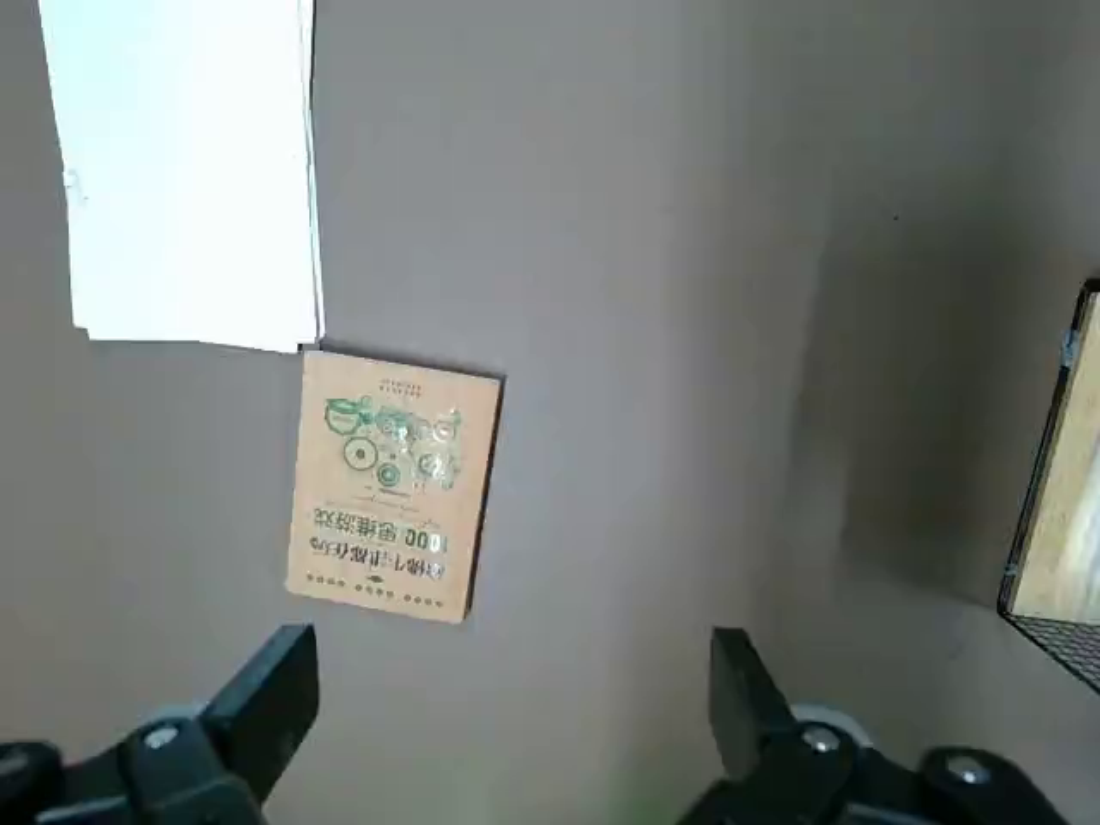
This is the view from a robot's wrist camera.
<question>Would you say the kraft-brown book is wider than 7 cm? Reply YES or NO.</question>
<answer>YES</answer>
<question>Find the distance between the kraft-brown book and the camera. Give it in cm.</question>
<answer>about 59.3 cm</answer>
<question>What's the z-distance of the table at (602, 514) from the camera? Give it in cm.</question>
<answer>about 60.3 cm</answer>
